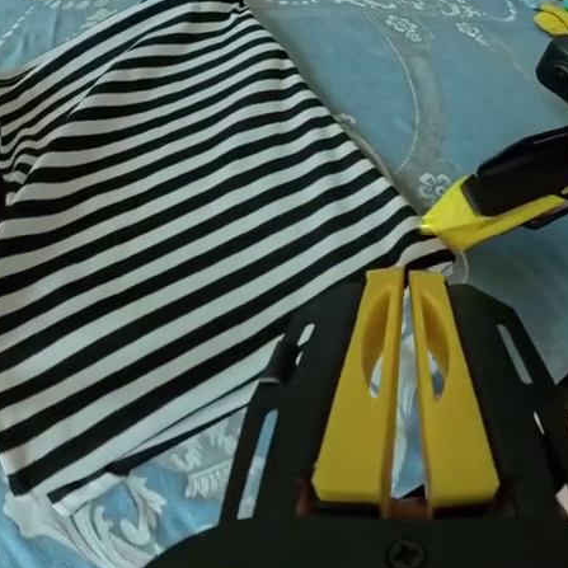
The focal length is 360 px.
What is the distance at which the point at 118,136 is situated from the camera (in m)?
0.249

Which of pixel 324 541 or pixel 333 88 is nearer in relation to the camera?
pixel 324 541

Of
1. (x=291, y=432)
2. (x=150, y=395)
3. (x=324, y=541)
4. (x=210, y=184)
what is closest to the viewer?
(x=324, y=541)

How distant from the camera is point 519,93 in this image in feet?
1.089

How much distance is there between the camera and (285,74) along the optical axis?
0.274 m

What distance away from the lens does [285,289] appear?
0.689 ft

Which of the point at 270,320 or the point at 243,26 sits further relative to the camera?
the point at 243,26

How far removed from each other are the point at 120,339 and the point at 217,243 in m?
0.079

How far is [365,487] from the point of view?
0.200ft

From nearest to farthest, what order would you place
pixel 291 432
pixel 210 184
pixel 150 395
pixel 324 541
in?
pixel 324 541, pixel 291 432, pixel 150 395, pixel 210 184

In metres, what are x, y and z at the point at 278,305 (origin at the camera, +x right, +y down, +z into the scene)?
(-0.003, 0.012, 0.206)

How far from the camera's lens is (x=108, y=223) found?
0.727ft

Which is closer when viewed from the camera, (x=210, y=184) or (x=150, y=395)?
(x=150, y=395)

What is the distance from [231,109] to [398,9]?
0.306 meters

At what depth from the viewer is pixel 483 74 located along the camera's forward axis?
0.337 metres

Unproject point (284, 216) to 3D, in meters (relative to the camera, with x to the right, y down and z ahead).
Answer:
(-0.001, -0.042, 0.228)

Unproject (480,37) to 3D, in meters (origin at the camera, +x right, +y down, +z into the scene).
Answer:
(0.242, -0.351, 0.374)

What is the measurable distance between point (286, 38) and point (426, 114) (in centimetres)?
16.2

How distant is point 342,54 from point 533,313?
0.305 metres

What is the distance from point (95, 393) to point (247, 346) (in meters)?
0.087

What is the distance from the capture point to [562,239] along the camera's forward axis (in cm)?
24.5

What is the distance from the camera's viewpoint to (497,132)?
298 mm

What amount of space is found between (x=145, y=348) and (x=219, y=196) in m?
0.103
